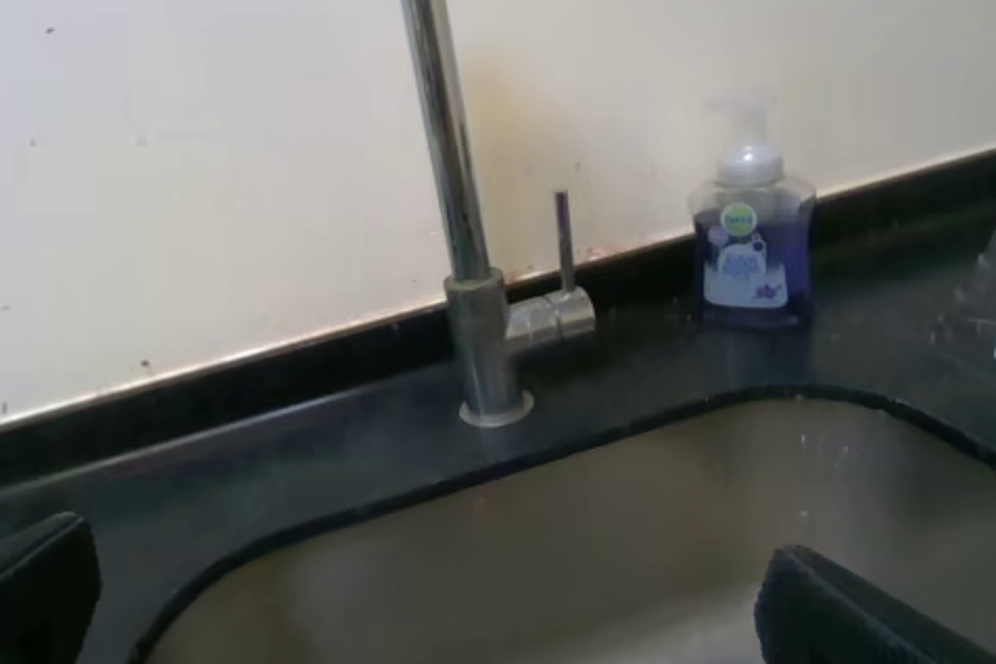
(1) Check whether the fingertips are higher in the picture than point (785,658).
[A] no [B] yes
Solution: B
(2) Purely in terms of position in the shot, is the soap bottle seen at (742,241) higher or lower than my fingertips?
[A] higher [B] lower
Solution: A
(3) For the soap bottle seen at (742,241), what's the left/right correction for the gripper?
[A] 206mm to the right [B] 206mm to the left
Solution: A
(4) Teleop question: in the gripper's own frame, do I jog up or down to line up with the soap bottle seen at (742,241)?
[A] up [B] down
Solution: B
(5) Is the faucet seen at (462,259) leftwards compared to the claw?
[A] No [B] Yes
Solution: A
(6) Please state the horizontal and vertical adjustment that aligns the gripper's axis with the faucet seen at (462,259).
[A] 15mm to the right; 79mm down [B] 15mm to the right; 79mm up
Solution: A
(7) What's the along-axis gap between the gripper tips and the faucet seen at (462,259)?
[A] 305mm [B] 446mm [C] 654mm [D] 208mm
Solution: A
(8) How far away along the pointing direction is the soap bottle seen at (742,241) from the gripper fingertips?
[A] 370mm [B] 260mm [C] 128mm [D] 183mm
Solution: A
